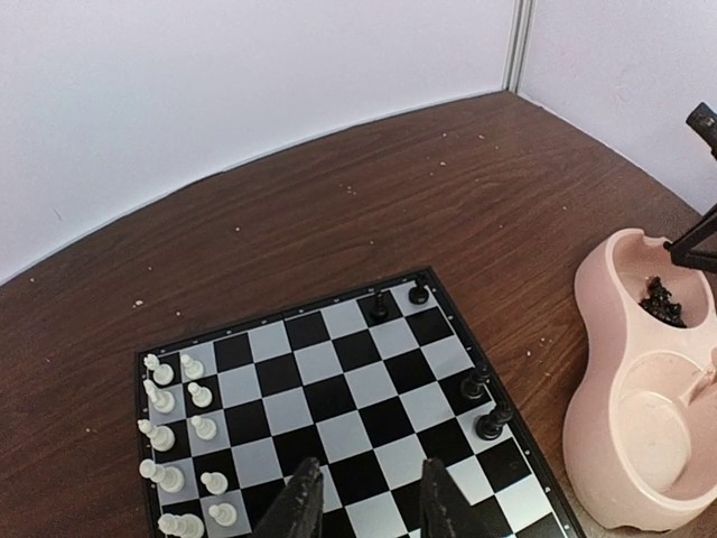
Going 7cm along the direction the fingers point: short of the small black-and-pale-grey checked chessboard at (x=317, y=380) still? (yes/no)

Yes

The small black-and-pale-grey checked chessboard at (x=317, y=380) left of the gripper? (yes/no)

Yes

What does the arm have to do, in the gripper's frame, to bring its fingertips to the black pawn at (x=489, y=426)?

3.1in right, 4.0in down and 4.4in forward

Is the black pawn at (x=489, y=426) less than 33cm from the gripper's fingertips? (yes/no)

Yes

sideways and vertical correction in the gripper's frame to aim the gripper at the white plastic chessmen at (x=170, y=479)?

5.4in left and 4.9in down

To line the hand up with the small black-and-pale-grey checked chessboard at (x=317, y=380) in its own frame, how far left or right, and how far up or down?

1.6in left and 3.7in down

